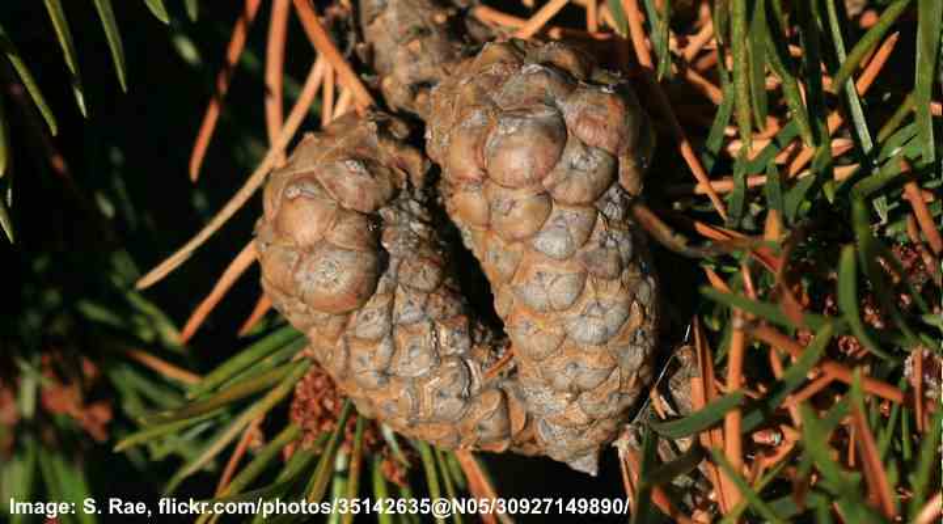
the small pine cone at <553, 229> length estimate: 42 millimeters
